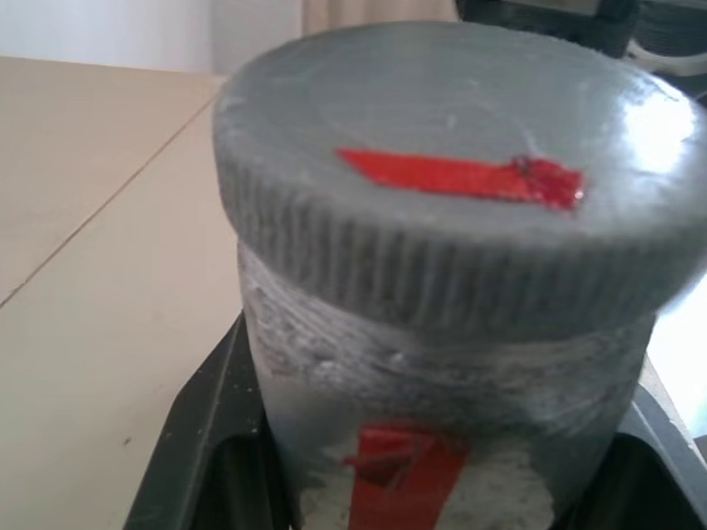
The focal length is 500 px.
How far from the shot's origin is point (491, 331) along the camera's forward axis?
5.2cm

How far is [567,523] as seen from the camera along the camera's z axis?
0.07m

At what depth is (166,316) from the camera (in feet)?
0.93

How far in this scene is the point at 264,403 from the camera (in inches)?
2.43

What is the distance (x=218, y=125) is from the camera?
2.26 inches

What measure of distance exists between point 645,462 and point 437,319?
0.112ft

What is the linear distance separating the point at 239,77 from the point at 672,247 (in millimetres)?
54

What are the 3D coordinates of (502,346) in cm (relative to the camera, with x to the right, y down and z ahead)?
(1.6, 0.9, 5.4)

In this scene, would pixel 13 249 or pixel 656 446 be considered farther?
pixel 13 249

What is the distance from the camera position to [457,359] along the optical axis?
2.17 inches

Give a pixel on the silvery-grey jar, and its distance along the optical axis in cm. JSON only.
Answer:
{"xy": [321, 375], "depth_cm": 5.7}

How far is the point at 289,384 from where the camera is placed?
2.25 inches

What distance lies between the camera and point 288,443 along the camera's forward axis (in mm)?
60

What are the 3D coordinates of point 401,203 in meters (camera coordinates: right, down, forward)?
(0.005, -0.006, 0.048)

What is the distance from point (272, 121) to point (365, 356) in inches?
1.13

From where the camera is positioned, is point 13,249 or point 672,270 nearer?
point 672,270

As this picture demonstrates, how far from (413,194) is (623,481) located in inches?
1.84

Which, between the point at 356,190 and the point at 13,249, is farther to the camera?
the point at 13,249
